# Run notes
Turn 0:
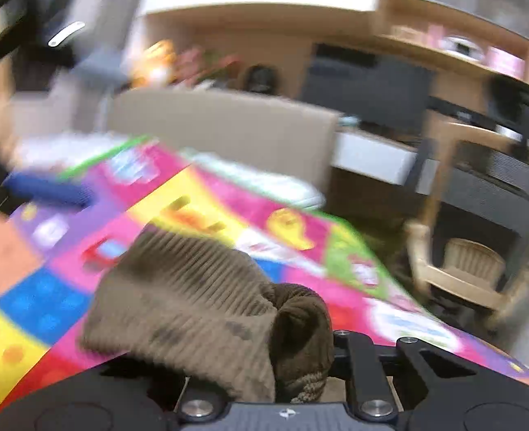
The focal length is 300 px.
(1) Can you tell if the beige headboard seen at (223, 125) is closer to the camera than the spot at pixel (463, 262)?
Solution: no
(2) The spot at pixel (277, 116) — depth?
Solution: roughly 130.7cm
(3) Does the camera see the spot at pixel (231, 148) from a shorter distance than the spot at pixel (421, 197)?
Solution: no
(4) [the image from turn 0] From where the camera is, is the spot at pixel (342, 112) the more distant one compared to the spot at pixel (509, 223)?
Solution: yes
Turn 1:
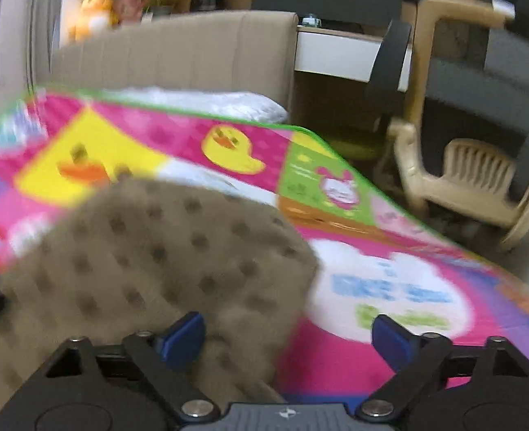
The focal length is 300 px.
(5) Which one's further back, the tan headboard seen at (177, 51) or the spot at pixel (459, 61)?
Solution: the tan headboard seen at (177, 51)
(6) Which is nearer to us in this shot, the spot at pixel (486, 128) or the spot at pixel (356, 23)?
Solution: the spot at pixel (486, 128)
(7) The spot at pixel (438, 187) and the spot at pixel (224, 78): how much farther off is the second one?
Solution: roughly 43.3cm
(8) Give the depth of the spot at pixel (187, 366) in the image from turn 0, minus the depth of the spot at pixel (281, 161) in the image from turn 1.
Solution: -54.3cm
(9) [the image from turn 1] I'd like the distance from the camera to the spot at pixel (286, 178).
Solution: roughly 57.3cm
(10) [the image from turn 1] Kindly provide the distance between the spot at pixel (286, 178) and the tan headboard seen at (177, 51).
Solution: roughly 90.8cm
